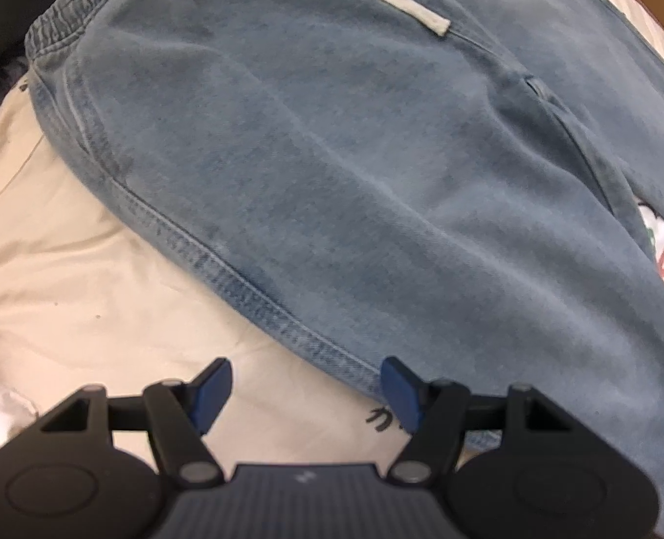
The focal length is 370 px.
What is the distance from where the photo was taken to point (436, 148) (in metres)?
0.212

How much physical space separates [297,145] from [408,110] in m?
0.078

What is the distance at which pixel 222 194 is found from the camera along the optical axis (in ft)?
0.606

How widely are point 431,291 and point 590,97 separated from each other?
261 millimetres

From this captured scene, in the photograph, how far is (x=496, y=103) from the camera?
22.0 cm

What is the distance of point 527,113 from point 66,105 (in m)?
0.318

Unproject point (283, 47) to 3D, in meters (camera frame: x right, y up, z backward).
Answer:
(-0.030, 0.146, -0.205)

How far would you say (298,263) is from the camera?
18.8 centimetres

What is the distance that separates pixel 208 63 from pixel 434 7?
174mm

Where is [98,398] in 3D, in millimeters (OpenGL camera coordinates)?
(-62, -35, -78)

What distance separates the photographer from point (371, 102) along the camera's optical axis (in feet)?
0.689

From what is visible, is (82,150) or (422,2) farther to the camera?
(422,2)

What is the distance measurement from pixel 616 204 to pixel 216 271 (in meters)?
0.313

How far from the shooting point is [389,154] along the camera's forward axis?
209 mm

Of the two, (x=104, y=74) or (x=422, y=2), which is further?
(x=422, y=2)

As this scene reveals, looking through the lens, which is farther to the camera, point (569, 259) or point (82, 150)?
point (569, 259)

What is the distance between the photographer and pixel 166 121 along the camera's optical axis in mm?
182

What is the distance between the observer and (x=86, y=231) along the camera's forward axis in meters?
0.186

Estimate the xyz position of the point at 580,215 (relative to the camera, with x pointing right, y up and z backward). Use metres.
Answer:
(0.189, 0.040, -0.225)

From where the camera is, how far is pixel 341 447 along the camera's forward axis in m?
0.196

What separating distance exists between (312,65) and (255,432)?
22.8 centimetres
